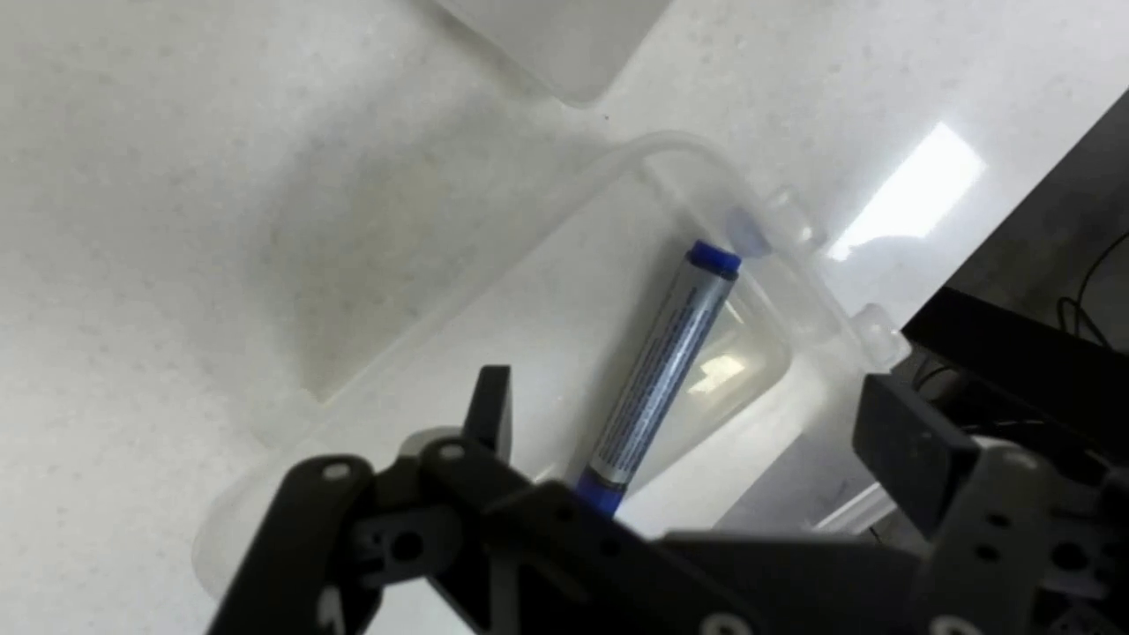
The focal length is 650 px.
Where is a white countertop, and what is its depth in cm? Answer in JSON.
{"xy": [132, 220], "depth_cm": 21.8}
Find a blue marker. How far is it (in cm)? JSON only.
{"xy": [661, 366], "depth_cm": 22.6}
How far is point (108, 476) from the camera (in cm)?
24.5
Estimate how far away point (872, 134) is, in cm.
22.1
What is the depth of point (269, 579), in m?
0.084
